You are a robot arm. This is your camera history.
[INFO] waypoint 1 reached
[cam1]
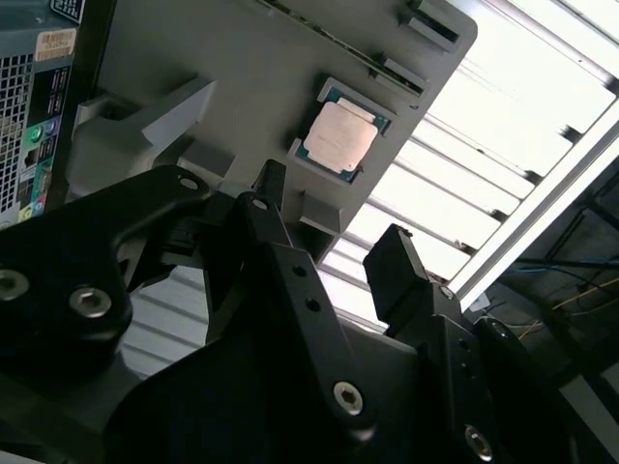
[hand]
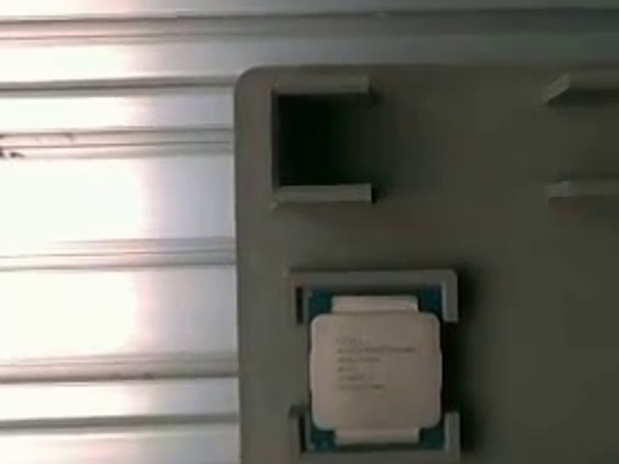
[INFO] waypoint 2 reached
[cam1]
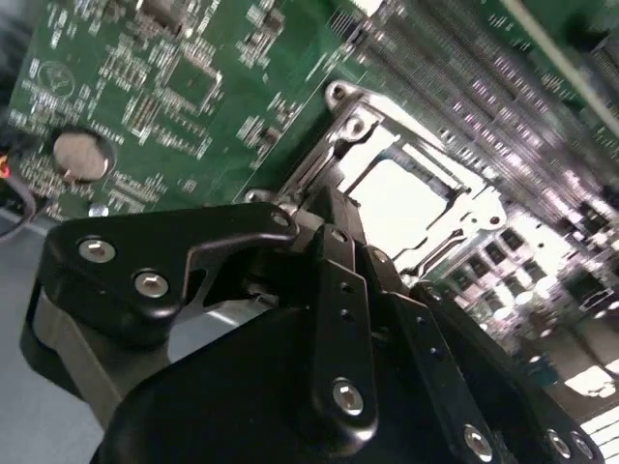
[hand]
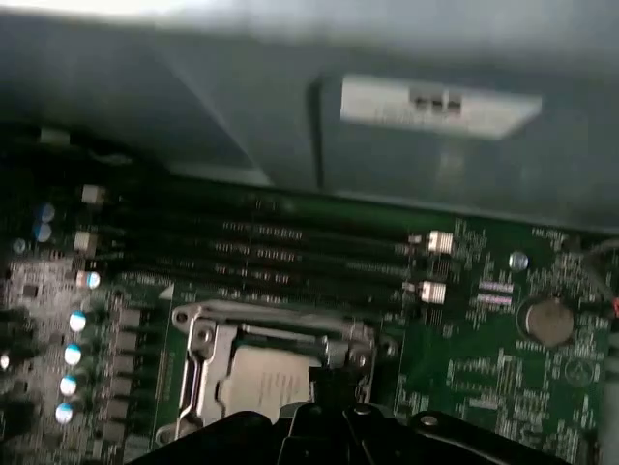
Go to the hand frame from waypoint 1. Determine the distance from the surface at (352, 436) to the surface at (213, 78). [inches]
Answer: 5.2 inches
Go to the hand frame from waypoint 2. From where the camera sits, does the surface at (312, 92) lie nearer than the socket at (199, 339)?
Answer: yes
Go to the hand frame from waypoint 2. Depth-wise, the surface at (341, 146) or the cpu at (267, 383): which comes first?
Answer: the surface at (341, 146)
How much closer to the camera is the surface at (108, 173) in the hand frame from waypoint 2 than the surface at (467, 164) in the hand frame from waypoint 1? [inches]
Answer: 4.6 inches
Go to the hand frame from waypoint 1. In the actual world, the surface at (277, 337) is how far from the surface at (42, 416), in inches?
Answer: 3.5 inches
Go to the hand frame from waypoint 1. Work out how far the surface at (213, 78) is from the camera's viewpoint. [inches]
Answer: 12.3 inches
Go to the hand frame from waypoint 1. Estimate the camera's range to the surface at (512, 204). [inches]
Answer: 11.7 inches
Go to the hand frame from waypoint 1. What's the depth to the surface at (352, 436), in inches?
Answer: 11.6 inches
